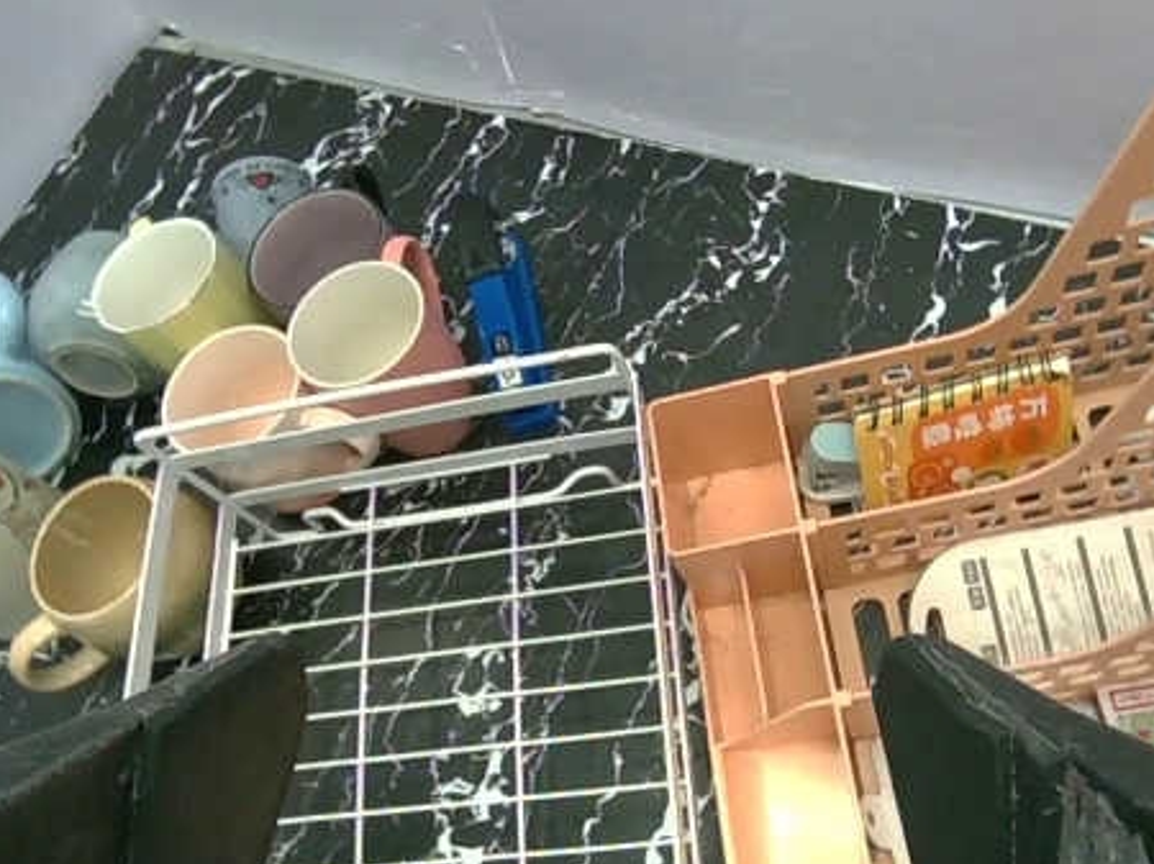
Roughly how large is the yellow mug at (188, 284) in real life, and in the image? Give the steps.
True span ≈ 7.8 cm
Opposite edges: (138, 350), (222, 242)
Span in pixels = √((222 - 138)² + (350 - 242)²) = 137 px
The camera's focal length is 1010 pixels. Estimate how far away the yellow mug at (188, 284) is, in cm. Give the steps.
Distance from the camera = focal length × true span / span in pixels = 1010 × 7.8 / 137 = 57.5 cm
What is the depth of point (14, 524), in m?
0.59
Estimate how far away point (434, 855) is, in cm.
52.7
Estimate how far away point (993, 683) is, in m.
0.12
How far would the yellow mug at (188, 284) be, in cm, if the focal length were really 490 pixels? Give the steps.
Distance from the camera = focal length × true span / span in pixels = 490 × 7.8 / 137 = 27.9 cm
